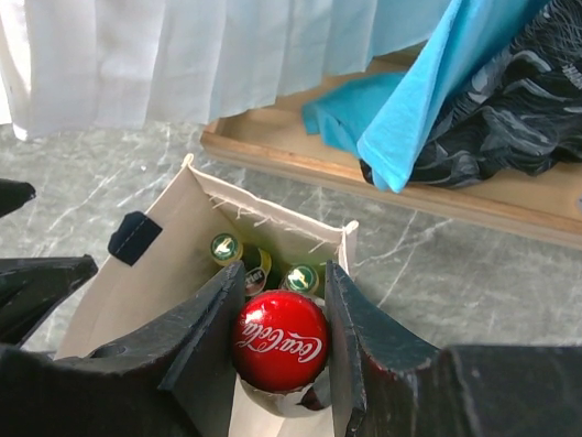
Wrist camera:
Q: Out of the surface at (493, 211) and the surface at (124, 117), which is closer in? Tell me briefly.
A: The surface at (124, 117).
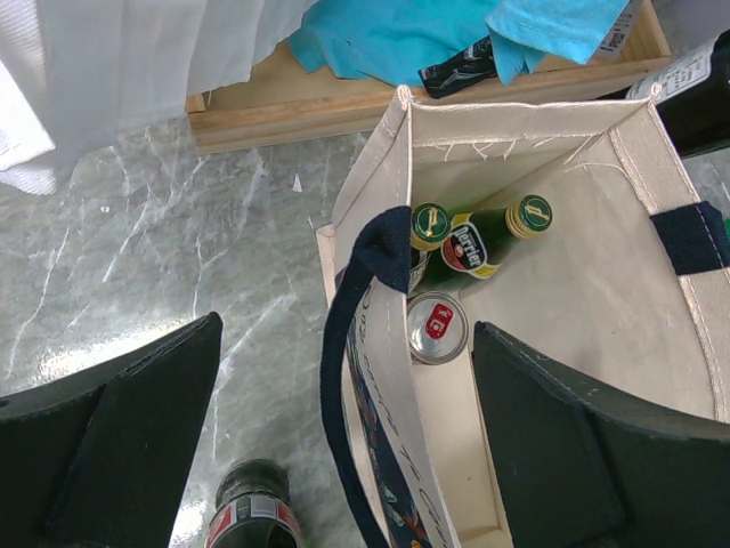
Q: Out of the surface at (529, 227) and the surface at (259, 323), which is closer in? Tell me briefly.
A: The surface at (529, 227).
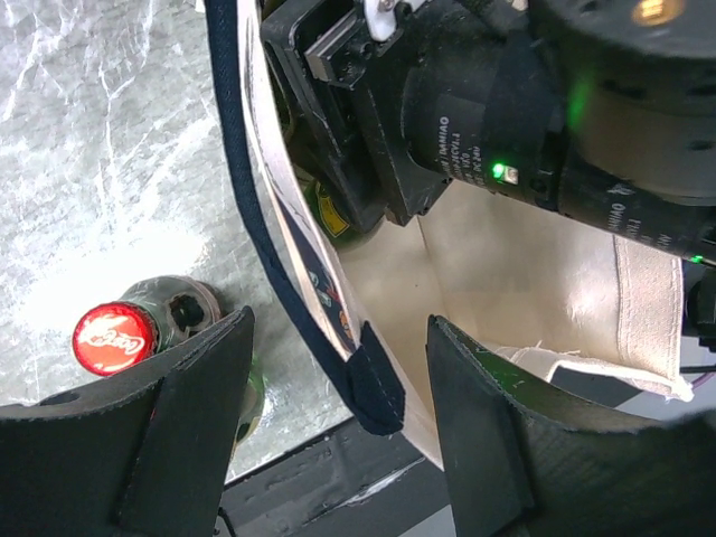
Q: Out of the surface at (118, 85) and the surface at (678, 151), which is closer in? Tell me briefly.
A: The surface at (678, 151).
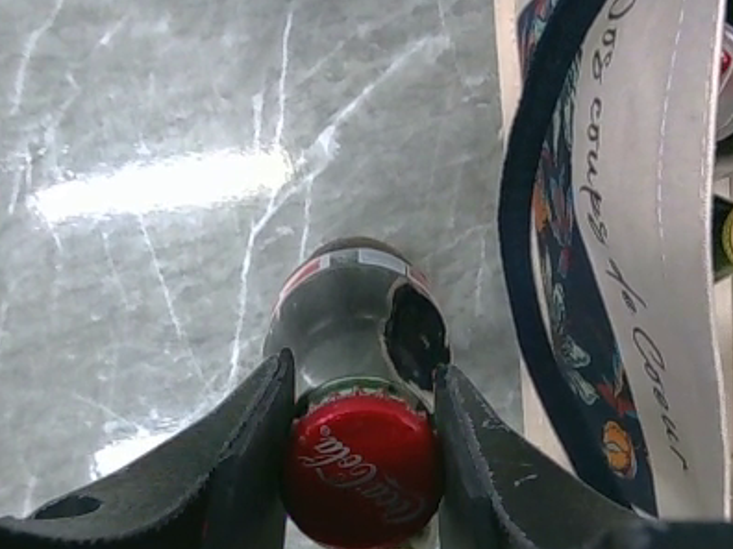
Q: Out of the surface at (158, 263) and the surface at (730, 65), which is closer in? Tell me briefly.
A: The surface at (730, 65).
